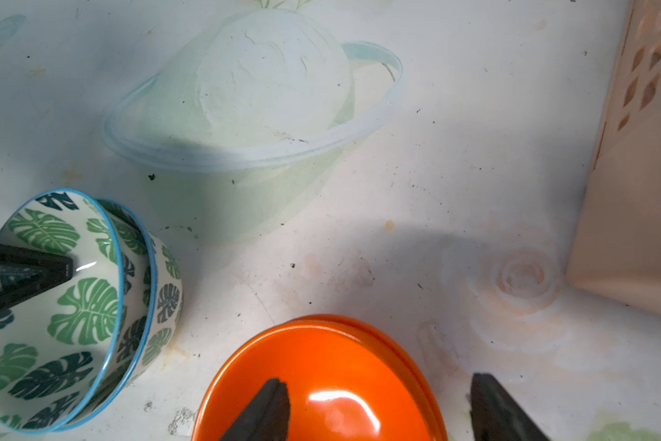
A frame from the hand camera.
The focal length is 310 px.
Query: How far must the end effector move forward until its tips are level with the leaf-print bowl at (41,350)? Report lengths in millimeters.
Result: 76mm
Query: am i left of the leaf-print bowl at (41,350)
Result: no
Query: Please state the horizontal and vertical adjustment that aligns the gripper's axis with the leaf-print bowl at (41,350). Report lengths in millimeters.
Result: 211mm left, 77mm down
